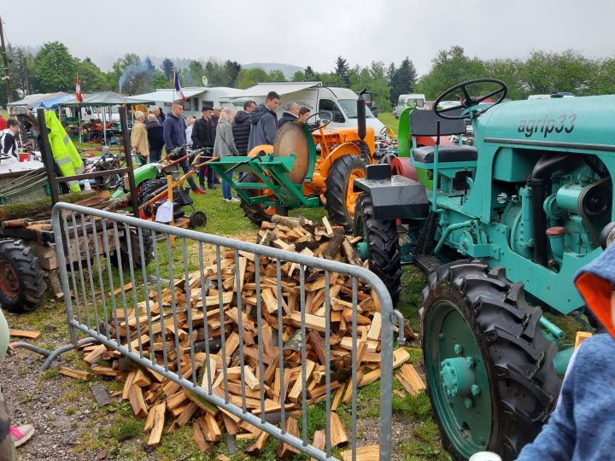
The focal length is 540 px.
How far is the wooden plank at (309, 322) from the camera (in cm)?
395.9
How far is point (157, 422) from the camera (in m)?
3.44
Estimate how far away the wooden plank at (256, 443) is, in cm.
317.6
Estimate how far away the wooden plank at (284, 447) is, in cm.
314.3
